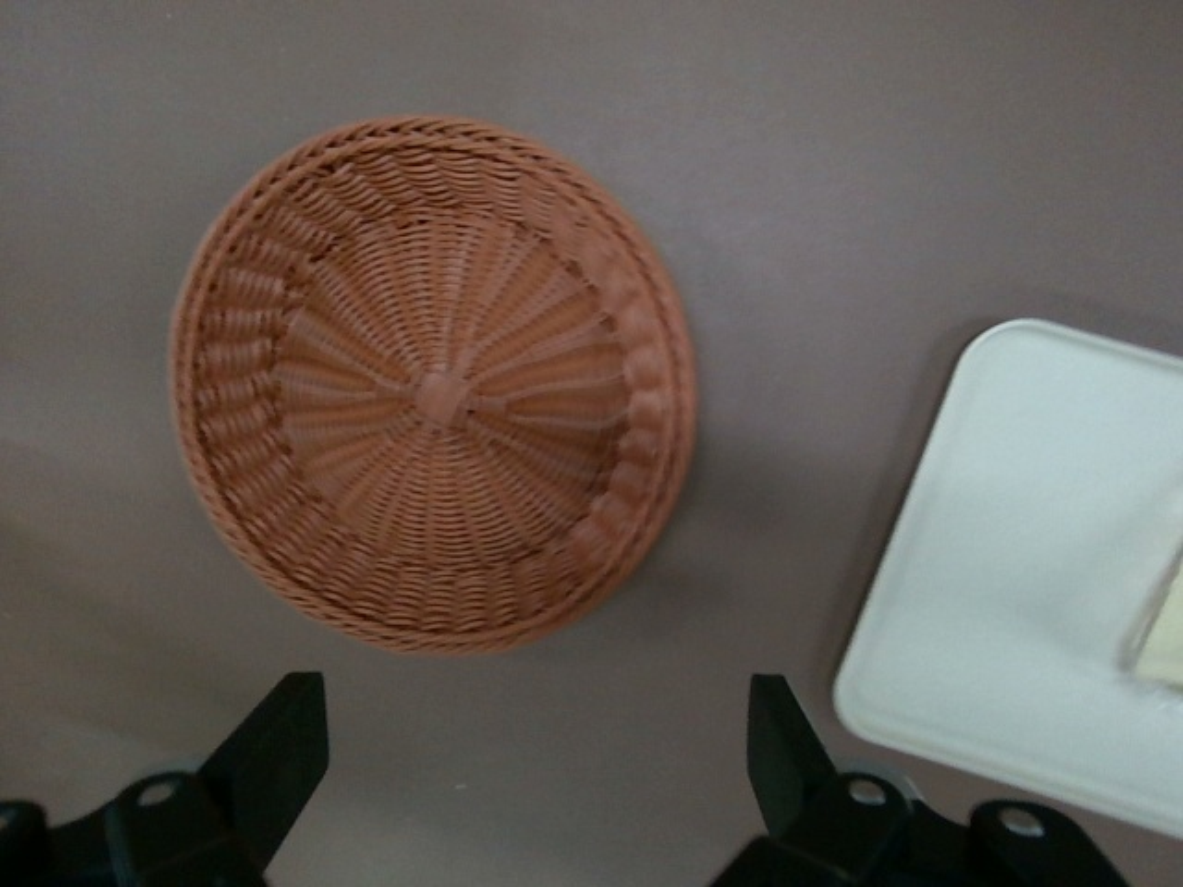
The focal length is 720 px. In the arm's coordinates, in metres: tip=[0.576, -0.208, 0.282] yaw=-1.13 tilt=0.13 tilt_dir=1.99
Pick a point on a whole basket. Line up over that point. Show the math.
Whole basket: at (437, 377)
Where the gripper would land: (627, 474)
Gap right in the image ≈ -0.115 m
Gap up in the image ≈ 0.054 m
Image right, in the arm's axes = (cos(yaw), sin(yaw)) = (cos(-1.13), sin(-1.13)) = (0.427, -0.904)
Image up, in the arm's axes = (-sin(yaw), cos(yaw)) = (0.904, 0.427)
Move = gap right × image right + gap up × image up = -0.115 × (0.427, -0.904) + 0.054 × (0.904, 0.427) = (0.000, 0.127) m
New position = tip + move = (0.576, -0.208) + (0.000, 0.127) = (0.576, -0.081) m
Length of the move = √(0.000² + 0.127²) = 0.127 m
Already lined up (within 0.02 m)? 0.127 ≥ 0.02, so no
